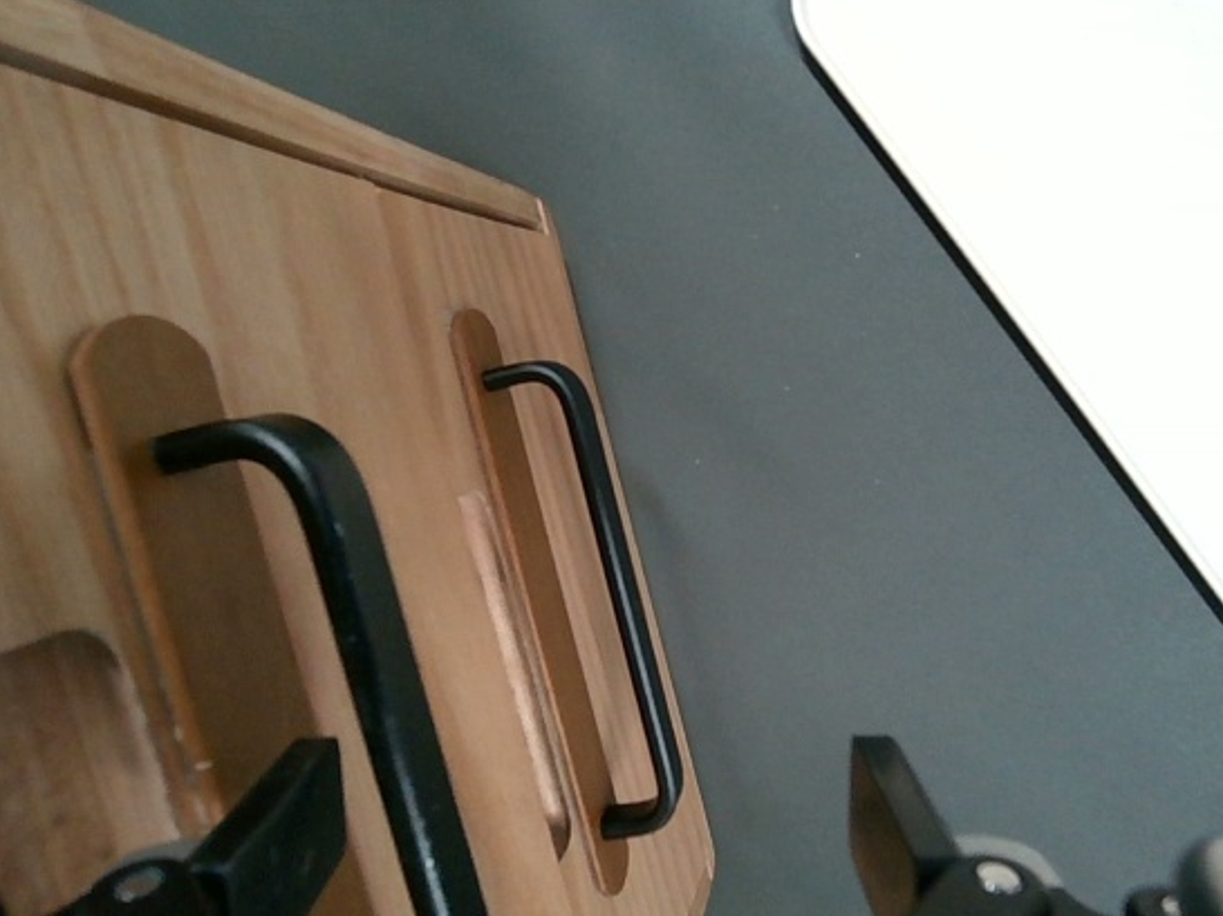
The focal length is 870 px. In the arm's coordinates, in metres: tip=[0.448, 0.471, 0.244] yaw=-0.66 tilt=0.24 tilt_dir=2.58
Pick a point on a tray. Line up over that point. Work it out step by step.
Tray: pixel (1168, 229)
Spot straight below the gripper: (755, 485)
Gap right in the image: about 0.168 m
Gap up in the image: about 0.110 m
Image right, in the arm's axes = (cos(yaw), sin(yaw)) = (cos(-0.66), sin(-0.66)) = (0.790, -0.613)
Image up, in the arm's axes = (-sin(yaw), cos(yaw)) = (0.613, 0.790)
Move = gap right * image right + gap up * image up = 0.168 * (0.790, -0.613) + 0.110 * (0.613, 0.790) = (0.200, -0.016) m
Target = tip + move = (0.448, 0.471) + (0.200, -0.016) = (0.648, 0.455) m
Length of the move = sqrt(0.200^2 + (-0.016)^2) = 0.201 m
Lined up already (within 0.02 m)? 0.201 >= 0.02, so no
